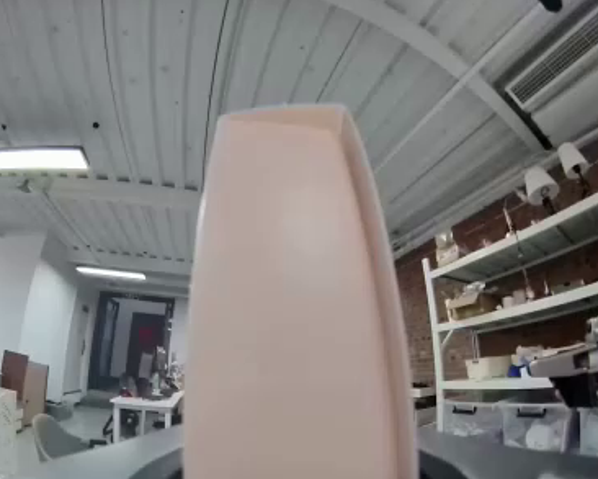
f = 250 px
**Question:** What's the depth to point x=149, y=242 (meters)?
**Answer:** 3.531 m

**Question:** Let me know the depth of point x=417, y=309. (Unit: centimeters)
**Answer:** 272.0 cm

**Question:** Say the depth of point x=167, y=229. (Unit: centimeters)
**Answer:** 323.5 cm

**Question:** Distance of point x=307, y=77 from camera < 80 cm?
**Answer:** no

